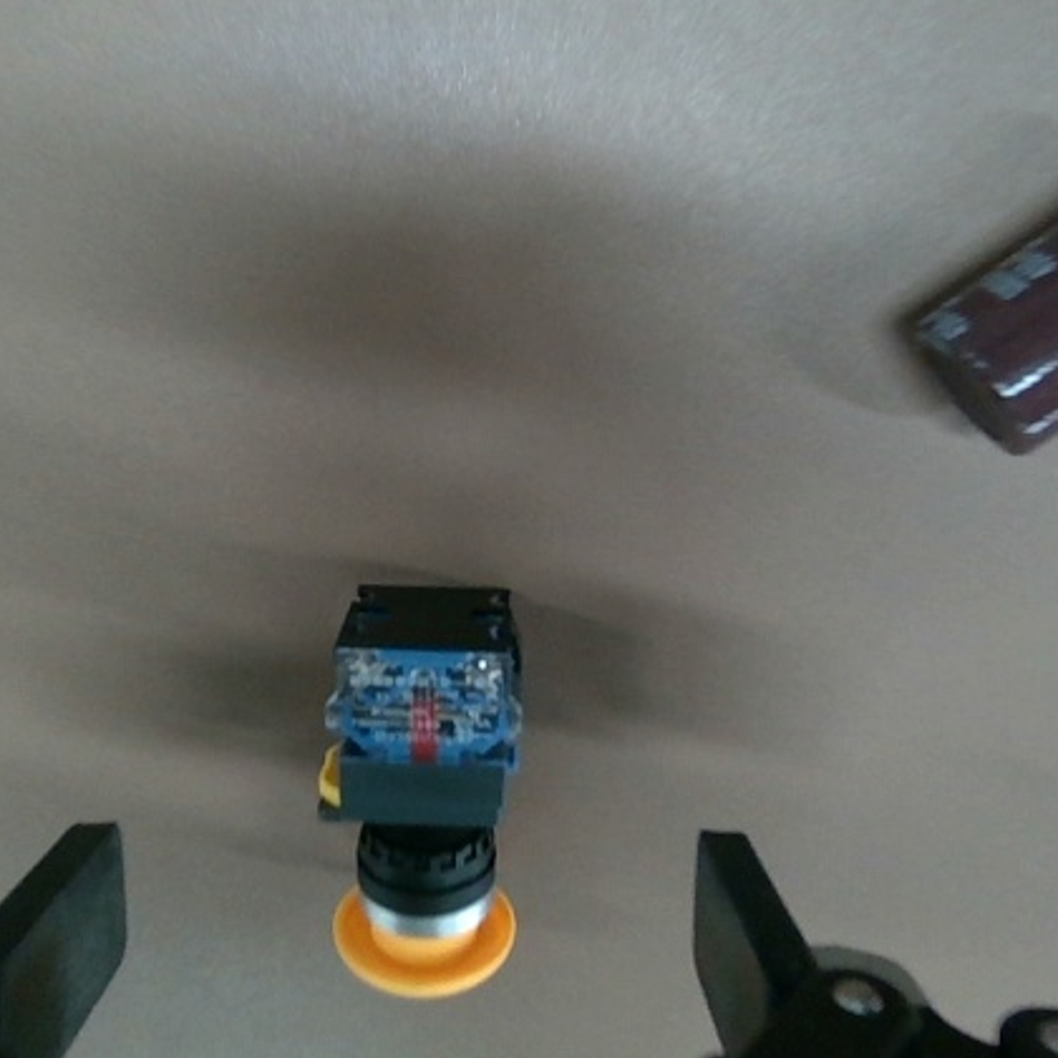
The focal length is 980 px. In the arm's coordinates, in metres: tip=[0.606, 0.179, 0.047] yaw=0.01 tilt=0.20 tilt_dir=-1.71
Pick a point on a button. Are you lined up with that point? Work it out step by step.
Button: at (421, 759)
Spot straight below the gripper: (428, 772)
Gap right in the picture ≈ -0.001 m
Gap up in the picture ≈ 0.002 m
Picture right, in the arm's axes = (cos(yaw), sin(yaw)) = (cos(0.01), sin(0.01)) = (1.000, 0.010)
Picture up, in the arm's axes = (-sin(yaw), cos(yaw)) = (-0.010, 1.000)
Move = gap right * picture right + gap up * picture up = -0.001 * (1.000, 0.010) + 0.002 * (-0.010, 1.000) = (-0.001, 0.002) m
Goal = tip + move = (0.606, 0.179) + (-0.001, 0.002) = (0.605, 0.181) m
Length of the move = sqrt((-0.001)^2 + 0.002^2) = 0.002 m
Lined up (within 0.02 m)? 0.002 < 0.02, so yes
